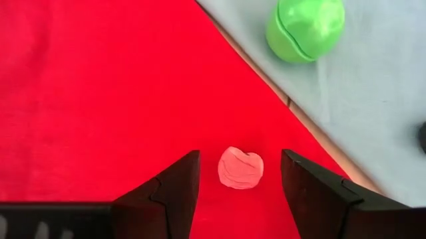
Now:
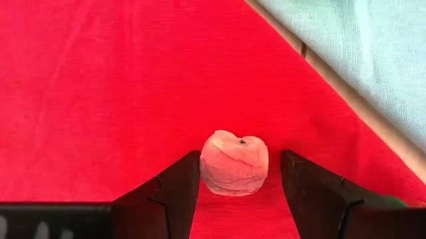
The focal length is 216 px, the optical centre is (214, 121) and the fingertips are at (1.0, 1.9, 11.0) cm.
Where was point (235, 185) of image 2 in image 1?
[242, 179]
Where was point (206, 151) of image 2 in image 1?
[225, 155]
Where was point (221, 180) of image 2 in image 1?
[233, 175]
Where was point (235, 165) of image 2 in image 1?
[244, 165]
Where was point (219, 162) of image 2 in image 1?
[233, 162]
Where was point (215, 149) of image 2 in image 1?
[231, 154]
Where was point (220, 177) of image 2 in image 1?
[233, 172]
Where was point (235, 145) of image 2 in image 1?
[244, 154]
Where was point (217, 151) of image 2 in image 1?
[232, 156]
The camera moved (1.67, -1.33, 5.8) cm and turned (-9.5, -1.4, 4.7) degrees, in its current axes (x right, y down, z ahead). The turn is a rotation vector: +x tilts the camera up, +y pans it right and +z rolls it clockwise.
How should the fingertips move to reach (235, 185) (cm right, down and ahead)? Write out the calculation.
Same point in image 1: (242, 179)
Lens distortion: small
Without the rotation = (242, 179) rotated by (9.5, 1.4, -4.7) degrees = (250, 139)
Shift in y = 139 - 185 = -46 px
Pixels from centre = 139 - 121 = 18 px
Depth = (focal length * move down - pixels from centre * move ahead) / shift = (216 * (-1.33) - 18 * 5.8) / (-46) = (-287.28 - 104.4) / (-46) = -391.68 / (-46) = 8.5 cm
Right of the camera = (x - centre x) * depth / focal length = (235 - 214) * 8.5 / 216 = 0.8 cm
Down from the camera = (y - centre y) * depth / focal length = (185 - 121) * 8.5 / 216 = 2.5 cm
Offset = (right, down, depth) - fingertips = (0.8, 2.5, 8.5) - (1.0, 1.9, 11.0) = (-0.2, 0.6, -2.5) cm
Between the fingers? maybe
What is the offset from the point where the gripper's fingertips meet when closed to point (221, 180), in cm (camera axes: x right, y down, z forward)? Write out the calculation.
Same point in image 1: (233, 175)
Lens distortion: small
Without the rotation = (233, 175) rotated by (9.5, 1.4, -4.7) degrees = (241, 136)
Shift in y = 136 - 180 = -44 px
Pixels from centre = 136 - 121 = 15 px
Depth = (focal length * move down - pixels from centre * move ahead) / shift = (216 * (-1.33) - 15 * 5.8) / (-44) = (-287.28 - 87) / (-44) = -374.28 / (-44) = 8.5 cm
Right of the camera = (x - centre x) * depth / focal length = (221 - 214) * 8.5 / 216 = 0.3 cm
Down from the camera = (y - centre y) * depth / focal length = (180 - 121) * 8.5 / 216 = 2.3 cm
Offset = (right, down, depth) - fingertips = (0.3, 2.3, 8.5) - (1.0, 1.9, 11.0) = (-0.7, 0.4, -2.5) cm
Between the fingers? yes
